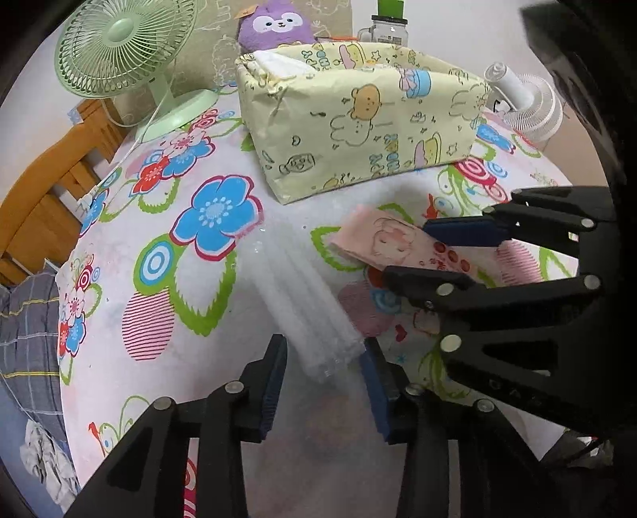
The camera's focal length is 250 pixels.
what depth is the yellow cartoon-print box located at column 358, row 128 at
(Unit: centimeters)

around 13.3 centimeters

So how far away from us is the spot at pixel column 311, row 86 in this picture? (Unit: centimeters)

around 9.9 centimeters

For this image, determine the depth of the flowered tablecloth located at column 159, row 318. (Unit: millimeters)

around 146 millimeters

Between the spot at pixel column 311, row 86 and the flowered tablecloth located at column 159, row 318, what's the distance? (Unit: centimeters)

around 17.6 centimeters

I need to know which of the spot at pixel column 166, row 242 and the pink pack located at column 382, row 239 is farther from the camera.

the spot at pixel column 166, row 242

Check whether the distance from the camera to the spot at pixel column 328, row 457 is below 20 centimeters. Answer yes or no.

yes

